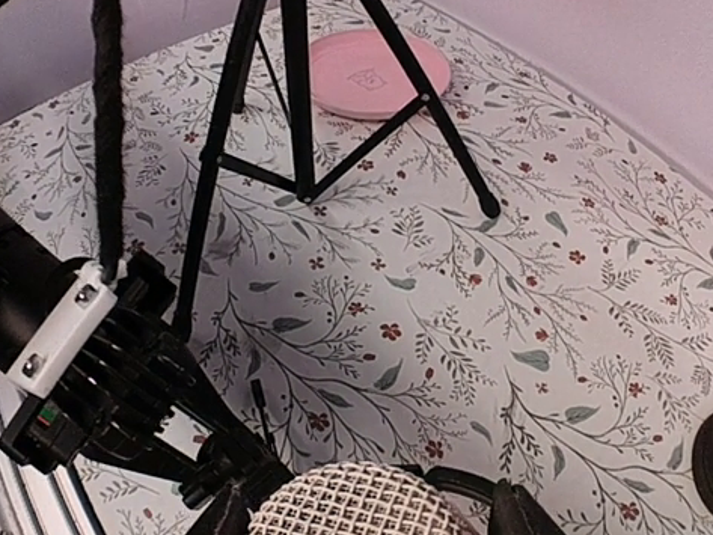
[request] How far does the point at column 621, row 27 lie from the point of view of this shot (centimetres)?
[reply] Close to 54 cm.
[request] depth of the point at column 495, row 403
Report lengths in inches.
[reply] That's 15 in.
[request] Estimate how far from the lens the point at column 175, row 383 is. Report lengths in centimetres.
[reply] 12 cm.
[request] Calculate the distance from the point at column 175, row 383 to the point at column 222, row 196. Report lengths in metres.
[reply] Straight line: 0.41 m.
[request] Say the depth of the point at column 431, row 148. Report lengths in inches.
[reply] Roughly 22 in.
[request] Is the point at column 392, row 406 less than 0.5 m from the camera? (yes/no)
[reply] yes
